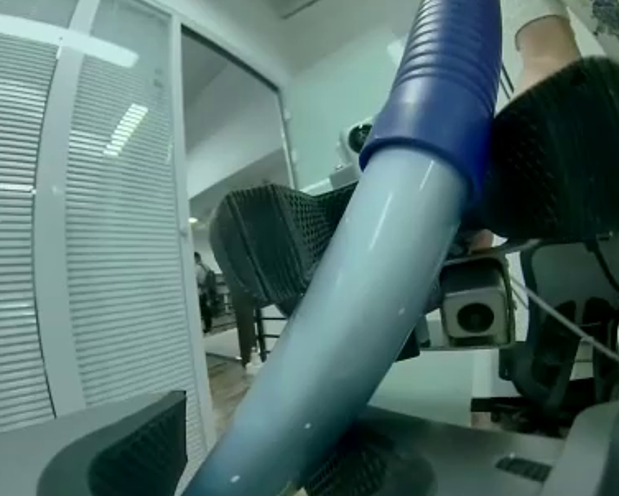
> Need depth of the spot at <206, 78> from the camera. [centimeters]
296cm
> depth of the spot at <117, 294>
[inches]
24in
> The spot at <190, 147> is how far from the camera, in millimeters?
3370mm
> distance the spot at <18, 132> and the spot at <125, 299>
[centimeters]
65cm
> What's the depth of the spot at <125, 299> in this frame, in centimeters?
64cm
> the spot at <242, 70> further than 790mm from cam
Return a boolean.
true
